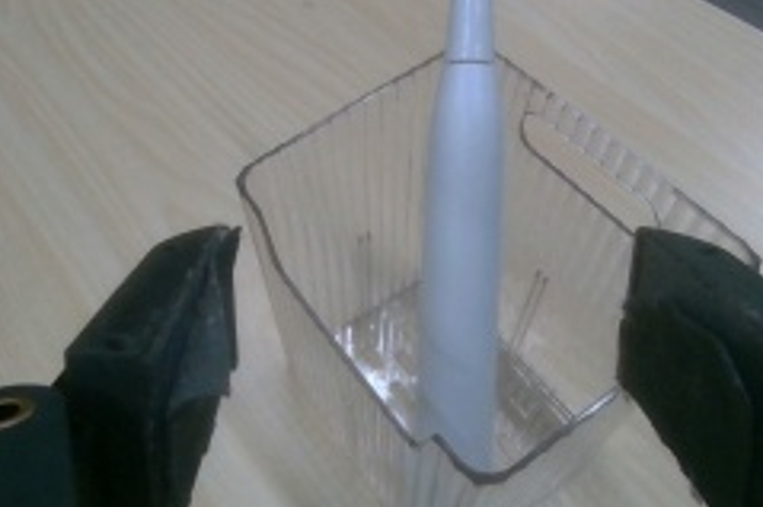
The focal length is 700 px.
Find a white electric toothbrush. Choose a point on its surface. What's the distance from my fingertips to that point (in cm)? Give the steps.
Where the fingertips would meet: at (420, 266), depth ≈ 11.2 cm
White electric toothbrush: at (461, 259), depth ≈ 20.3 cm
Ahead = object depth − fingertip depth = 20.3 − 11.2 = 9.1 cm
Right of the fingertips ≈ 1.9 cm
Down from the fingertips ≈ 0.3 cm
Straight-line distance = √(ahead² + right² + down²) = √(9.1² + 1.9² + 0.3²) = 9.3 cm
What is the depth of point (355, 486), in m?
0.25
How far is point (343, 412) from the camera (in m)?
0.22
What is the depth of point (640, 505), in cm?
24.3
